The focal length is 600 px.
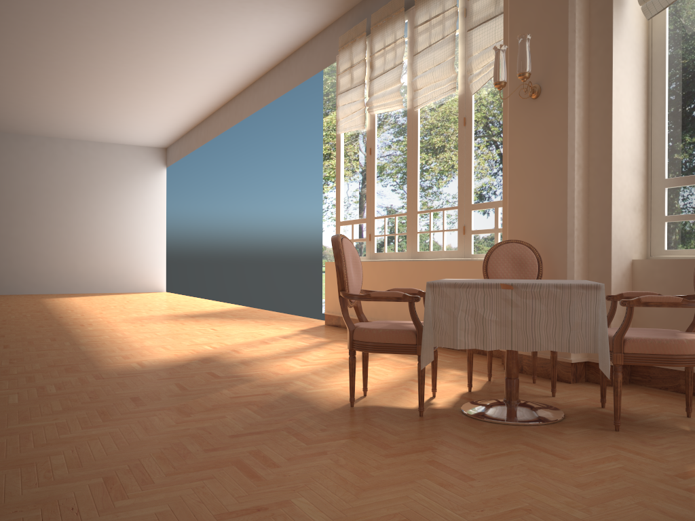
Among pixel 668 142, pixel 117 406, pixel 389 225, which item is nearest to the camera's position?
pixel 117 406

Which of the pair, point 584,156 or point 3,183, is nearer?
point 584,156

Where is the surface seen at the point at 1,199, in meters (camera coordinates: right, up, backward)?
(-8.51, 1.69, -14.80)

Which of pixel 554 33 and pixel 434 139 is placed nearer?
pixel 554 33

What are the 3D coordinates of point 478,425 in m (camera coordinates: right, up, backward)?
(0.62, -0.74, -2.84)

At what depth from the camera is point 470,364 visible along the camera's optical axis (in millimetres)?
3588

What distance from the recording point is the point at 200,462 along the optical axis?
7.51ft

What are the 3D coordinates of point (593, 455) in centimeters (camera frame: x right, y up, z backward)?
(98, -75, -240)

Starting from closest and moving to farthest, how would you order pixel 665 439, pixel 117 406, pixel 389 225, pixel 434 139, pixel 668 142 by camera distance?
pixel 665 439 → pixel 117 406 → pixel 668 142 → pixel 434 139 → pixel 389 225

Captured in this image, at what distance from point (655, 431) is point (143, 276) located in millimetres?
15385

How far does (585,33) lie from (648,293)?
1827mm

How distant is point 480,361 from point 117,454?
120 inches

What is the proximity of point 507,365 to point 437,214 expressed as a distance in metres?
3.00

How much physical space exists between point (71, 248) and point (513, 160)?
46.0 feet

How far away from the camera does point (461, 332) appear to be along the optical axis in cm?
277

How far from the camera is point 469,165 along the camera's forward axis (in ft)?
18.0

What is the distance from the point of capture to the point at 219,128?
12.4m

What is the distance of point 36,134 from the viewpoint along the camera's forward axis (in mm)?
15042

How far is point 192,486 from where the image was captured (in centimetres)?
205

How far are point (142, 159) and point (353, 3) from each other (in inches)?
419

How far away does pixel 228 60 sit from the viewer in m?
9.55

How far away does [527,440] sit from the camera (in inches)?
102

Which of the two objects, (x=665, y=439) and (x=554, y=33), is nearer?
(x=665, y=439)
